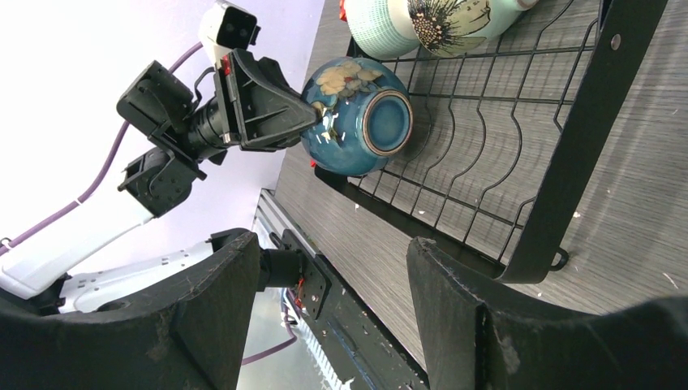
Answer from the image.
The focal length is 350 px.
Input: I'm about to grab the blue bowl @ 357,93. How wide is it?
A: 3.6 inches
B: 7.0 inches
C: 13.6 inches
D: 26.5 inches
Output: A: 3.6 inches
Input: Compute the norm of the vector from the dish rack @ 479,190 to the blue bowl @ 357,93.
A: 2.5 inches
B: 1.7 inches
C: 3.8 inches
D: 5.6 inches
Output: D: 5.6 inches
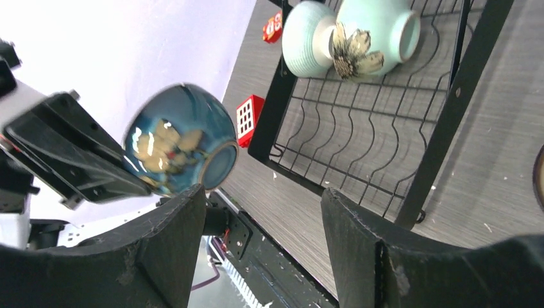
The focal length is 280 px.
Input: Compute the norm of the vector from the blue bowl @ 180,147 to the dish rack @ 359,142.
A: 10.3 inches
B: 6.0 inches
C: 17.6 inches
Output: A: 10.3 inches
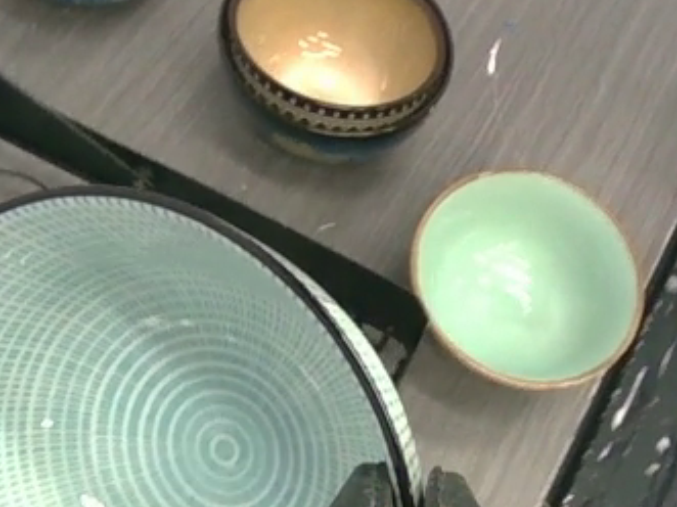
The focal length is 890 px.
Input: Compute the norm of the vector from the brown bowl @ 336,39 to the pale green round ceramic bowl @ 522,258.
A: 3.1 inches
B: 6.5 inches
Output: B: 6.5 inches
